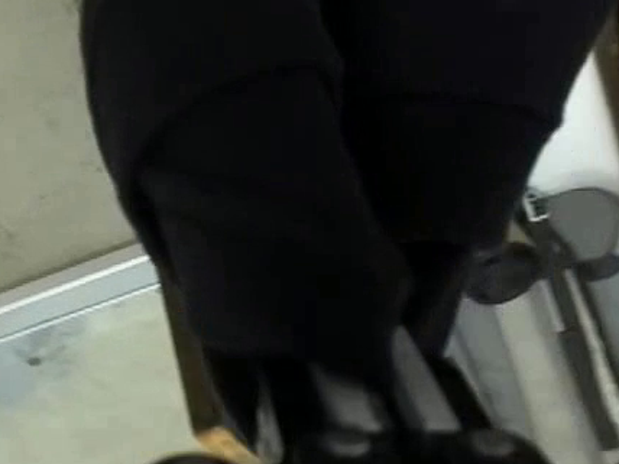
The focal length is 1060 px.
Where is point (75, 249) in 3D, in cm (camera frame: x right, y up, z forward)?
(-42.5, -3.1, 189.5)

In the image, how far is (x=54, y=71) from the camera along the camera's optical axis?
165.3 cm

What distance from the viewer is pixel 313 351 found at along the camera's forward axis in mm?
160

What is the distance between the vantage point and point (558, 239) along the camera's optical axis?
1.185 metres

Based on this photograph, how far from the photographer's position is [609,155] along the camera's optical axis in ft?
3.808

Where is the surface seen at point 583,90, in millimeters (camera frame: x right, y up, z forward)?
(263, 137, 1095)

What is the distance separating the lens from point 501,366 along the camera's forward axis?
1205mm

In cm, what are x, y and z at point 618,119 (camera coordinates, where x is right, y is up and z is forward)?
(30.2, 11.1, 112.0)

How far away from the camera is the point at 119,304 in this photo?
1.947 metres

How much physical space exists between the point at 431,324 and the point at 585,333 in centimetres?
99.0

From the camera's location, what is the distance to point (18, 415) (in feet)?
6.765

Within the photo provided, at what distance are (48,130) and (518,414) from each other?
3.008ft

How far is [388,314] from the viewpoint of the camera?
177mm

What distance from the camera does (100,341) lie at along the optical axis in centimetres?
200.2
